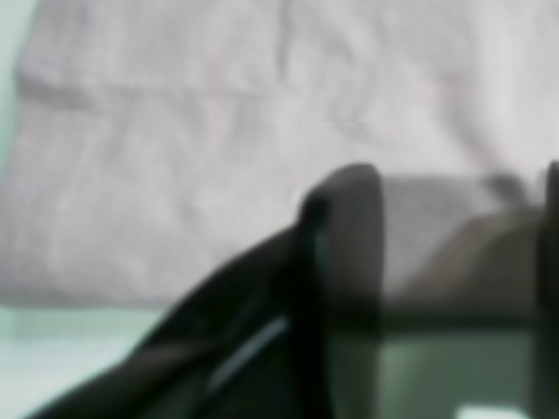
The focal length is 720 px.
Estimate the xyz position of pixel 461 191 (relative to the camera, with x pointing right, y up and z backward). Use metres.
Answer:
(0.034, 0.004, -0.135)

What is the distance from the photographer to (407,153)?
141 mm

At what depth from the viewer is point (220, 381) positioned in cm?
8.0

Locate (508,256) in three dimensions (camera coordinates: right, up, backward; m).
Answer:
(0.042, -0.009, -0.129)

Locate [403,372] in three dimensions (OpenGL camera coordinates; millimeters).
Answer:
(23, -31, -134)

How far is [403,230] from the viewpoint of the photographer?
0.450 feet

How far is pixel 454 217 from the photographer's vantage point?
0.13 metres

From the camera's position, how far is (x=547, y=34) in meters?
0.14

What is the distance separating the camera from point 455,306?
5.19 inches

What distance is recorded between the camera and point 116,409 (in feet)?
0.23

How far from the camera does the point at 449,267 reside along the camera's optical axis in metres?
0.13

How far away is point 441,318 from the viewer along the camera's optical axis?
13.3cm
